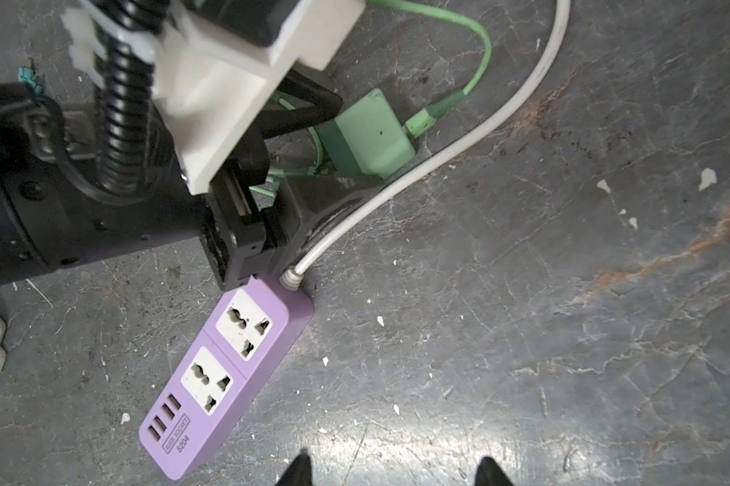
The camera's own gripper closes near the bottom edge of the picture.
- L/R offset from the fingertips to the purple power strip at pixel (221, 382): 12 cm left.
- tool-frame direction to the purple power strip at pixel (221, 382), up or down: Down.
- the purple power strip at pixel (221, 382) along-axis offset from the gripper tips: 12 cm.
